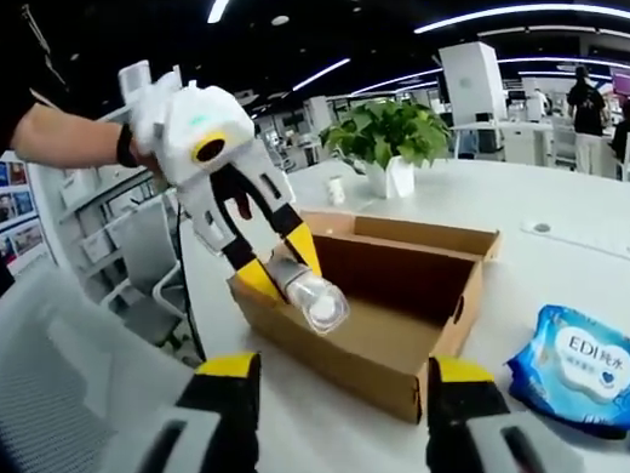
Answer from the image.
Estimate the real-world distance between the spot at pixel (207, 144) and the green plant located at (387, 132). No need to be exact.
59 cm
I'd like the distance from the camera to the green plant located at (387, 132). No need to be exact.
63 cm
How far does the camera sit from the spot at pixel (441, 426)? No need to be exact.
6 cm
